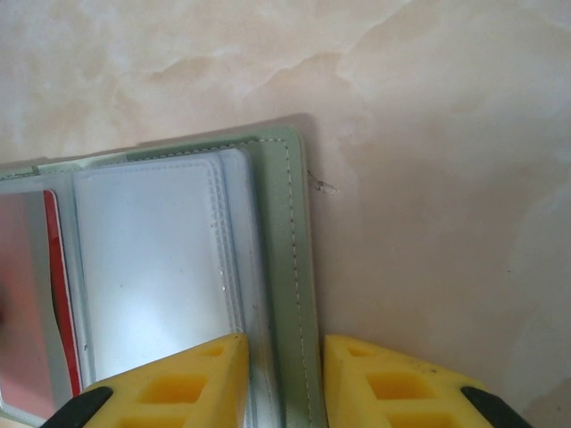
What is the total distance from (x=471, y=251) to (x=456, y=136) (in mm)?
25

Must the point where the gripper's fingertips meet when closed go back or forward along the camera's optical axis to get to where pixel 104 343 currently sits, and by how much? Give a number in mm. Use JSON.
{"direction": "forward", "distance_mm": 23}

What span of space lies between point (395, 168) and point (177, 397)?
0.069 metres

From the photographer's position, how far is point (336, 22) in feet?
0.271

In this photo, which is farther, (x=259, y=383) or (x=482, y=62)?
(x=259, y=383)

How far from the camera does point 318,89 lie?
8.6 cm

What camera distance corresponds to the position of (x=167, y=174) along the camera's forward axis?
98 mm

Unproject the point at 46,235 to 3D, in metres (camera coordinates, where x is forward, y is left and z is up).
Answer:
(0.124, 0.085, -0.006)

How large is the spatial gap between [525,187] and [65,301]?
0.142 metres

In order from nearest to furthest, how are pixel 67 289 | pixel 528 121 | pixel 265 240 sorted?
pixel 528 121, pixel 265 240, pixel 67 289

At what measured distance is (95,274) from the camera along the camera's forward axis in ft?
0.374

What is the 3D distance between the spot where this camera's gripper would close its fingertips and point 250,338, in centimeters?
1.1

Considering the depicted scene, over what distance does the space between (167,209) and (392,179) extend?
0.061 m

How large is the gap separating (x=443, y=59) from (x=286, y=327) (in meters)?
0.073

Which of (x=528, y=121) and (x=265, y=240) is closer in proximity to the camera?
(x=528, y=121)

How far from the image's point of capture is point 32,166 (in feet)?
0.430

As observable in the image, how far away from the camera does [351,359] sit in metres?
0.074

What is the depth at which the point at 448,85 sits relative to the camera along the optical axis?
0.075 m

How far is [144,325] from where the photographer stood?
0.108 meters

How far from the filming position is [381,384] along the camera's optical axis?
7.1cm

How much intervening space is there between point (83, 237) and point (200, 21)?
77mm

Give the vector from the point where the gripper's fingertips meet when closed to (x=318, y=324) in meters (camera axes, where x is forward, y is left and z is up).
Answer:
(-0.001, -0.008, 0.007)

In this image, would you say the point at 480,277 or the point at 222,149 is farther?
the point at 222,149

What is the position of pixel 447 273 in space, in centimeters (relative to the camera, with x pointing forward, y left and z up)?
(7.9, -3.6, -1.3)

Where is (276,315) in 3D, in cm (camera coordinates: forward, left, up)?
(9.2, 0.2, -2.6)

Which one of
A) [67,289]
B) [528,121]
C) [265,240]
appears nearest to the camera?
[528,121]

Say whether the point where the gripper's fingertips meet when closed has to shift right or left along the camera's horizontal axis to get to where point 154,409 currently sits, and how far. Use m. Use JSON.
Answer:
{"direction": "left", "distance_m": 0.022}
